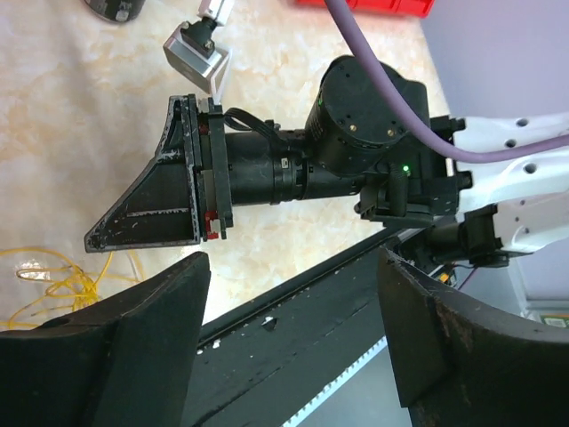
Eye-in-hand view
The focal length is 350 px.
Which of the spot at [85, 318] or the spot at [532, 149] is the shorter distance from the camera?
spot at [85, 318]
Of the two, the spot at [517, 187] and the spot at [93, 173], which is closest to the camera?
spot at [517, 187]
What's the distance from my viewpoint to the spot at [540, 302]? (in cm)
76.6
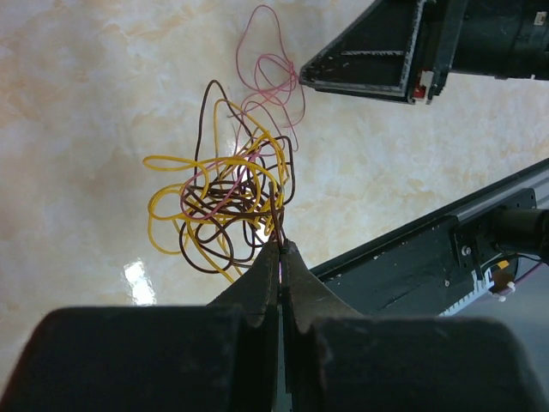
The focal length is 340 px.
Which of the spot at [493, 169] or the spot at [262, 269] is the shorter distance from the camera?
spot at [262, 269]
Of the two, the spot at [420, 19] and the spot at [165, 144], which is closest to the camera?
spot at [420, 19]
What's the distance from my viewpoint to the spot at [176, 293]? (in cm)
28.8
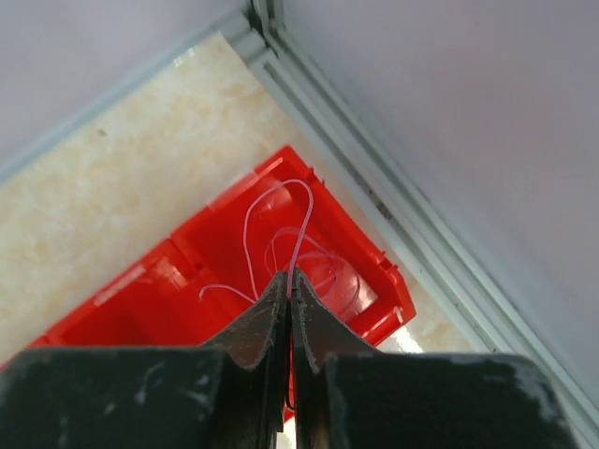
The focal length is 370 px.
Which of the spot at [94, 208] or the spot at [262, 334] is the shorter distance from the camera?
spot at [262, 334]
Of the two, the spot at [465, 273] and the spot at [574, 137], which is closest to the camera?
spot at [574, 137]
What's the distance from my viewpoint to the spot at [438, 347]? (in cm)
34.9
